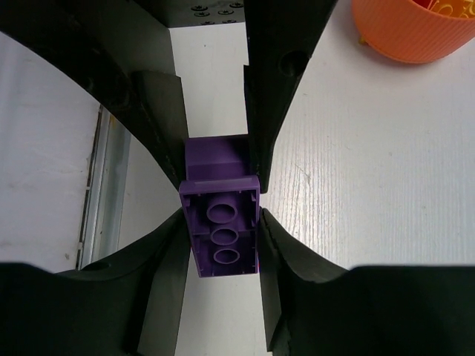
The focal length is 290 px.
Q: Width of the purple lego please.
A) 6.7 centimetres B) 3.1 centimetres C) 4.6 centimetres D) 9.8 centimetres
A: B)
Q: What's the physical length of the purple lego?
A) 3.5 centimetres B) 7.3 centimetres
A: B)
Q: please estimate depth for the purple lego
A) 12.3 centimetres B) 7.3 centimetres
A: A)
